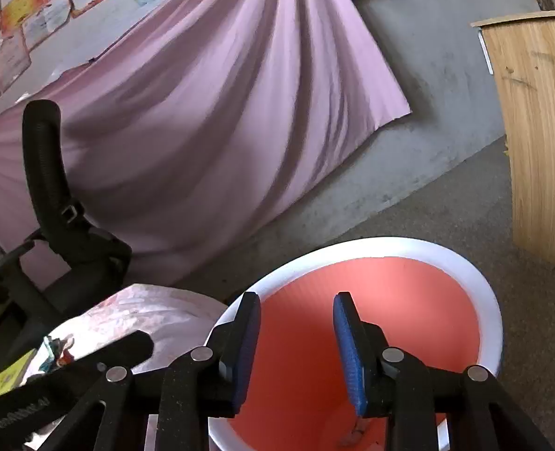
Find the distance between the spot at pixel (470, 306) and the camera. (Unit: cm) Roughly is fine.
Approximately 20 cm
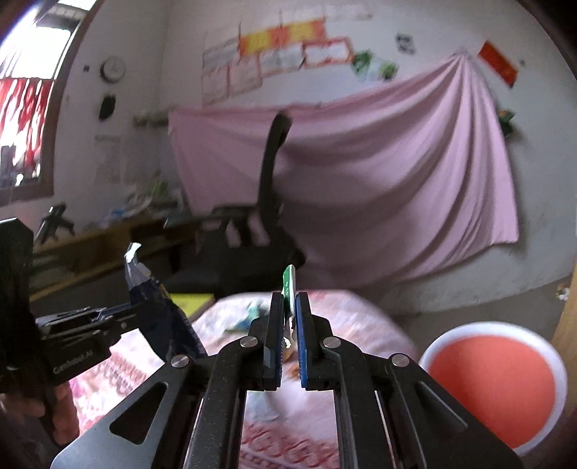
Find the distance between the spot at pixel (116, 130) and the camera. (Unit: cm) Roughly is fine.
Approximately 91 cm
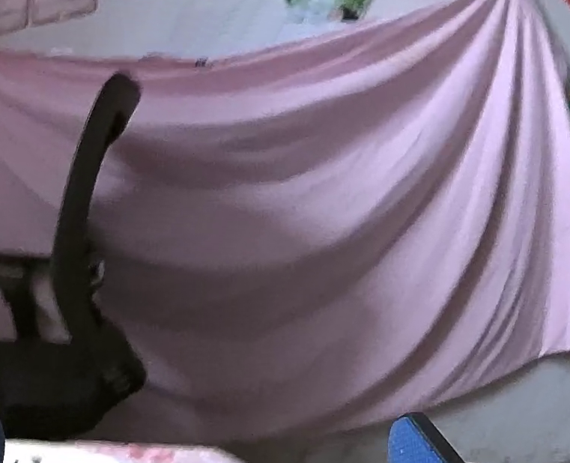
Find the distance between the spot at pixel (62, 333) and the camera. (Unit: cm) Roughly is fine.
Approximately 96 cm
